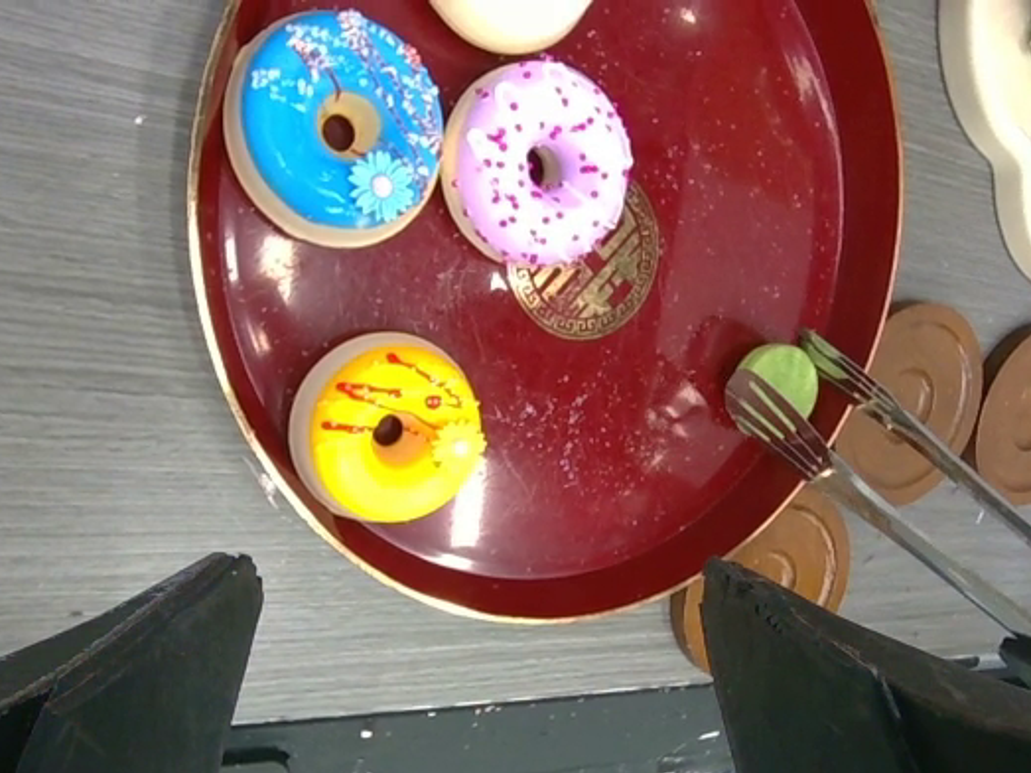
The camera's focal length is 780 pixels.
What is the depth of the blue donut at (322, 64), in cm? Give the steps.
Actual size ≈ 6.0 cm
Edges: (241, 119), (440, 119)
Apparent size = 440 - 241 = 199 px
Depth = focal length * actual size / apparent size = 780 * 6.0 / 199 = 23.5 cm
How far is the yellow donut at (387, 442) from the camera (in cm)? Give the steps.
Actual size ≈ 6.5 cm
Edges: (290, 427), (480, 427)
Apparent size = 480 - 290 = 190 px
Depth = focal length * actual size / apparent size = 780 * 6.5 / 190 = 26.7 cm
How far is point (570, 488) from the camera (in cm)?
33.6
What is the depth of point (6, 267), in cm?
23.5
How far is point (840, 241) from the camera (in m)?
0.361
